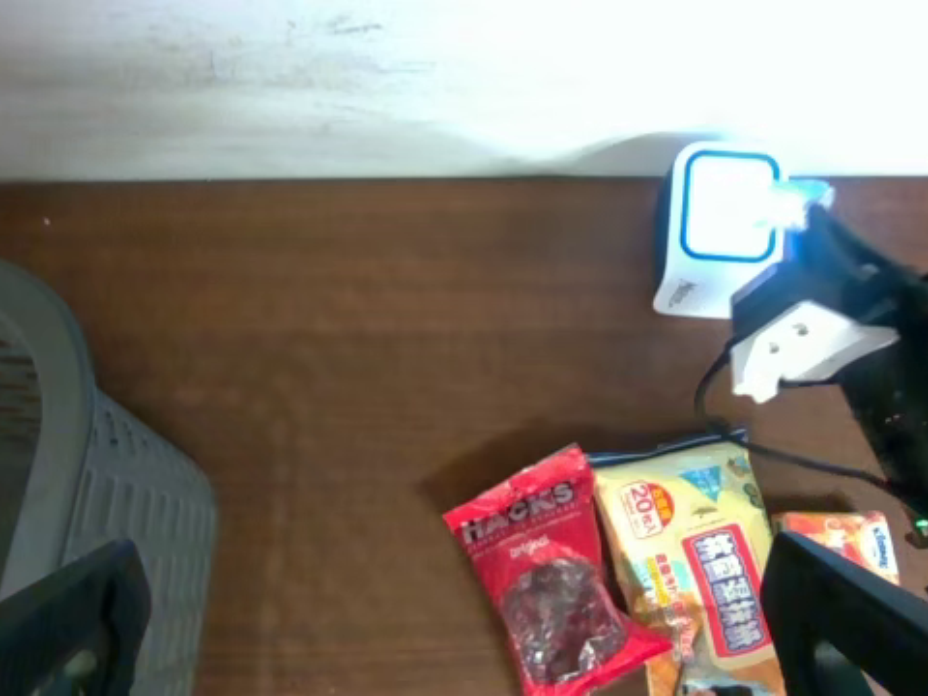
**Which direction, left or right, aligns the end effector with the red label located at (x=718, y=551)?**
Right, that's it.

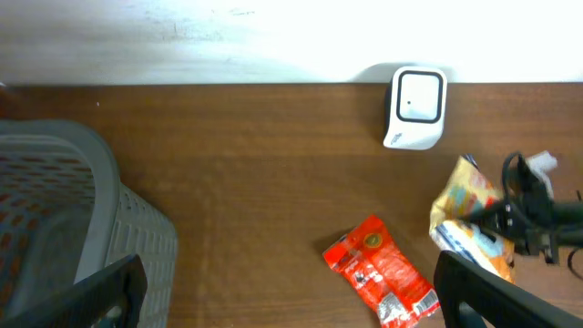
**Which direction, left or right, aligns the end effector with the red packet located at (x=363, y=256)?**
Right, that's it.

